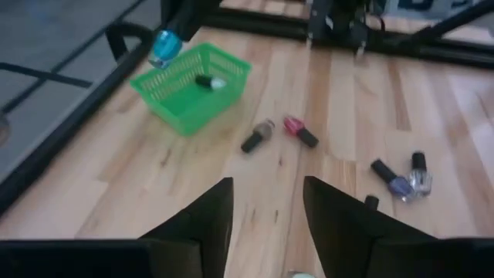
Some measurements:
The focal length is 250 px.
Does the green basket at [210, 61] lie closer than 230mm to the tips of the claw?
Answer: nope
